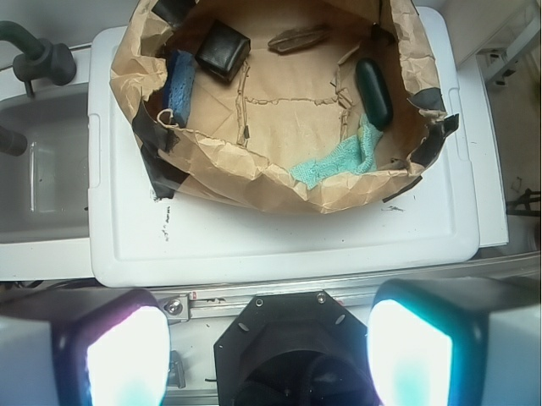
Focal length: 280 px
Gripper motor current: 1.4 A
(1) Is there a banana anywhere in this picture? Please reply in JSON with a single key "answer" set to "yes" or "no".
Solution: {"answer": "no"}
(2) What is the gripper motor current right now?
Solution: The gripper motor current is 1.4 A.
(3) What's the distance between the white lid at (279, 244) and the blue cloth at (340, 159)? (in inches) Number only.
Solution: 4.2
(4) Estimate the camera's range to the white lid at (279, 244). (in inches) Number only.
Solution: 11.4
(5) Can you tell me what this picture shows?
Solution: A crumpled brown paper container with several small items inside, including a teal cloth and a dark green oval object, sits on a white surface beside a grey sink, with parts of a gripper and two bright lights at the bottom.
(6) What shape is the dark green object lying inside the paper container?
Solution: It is a long, rounded oval.
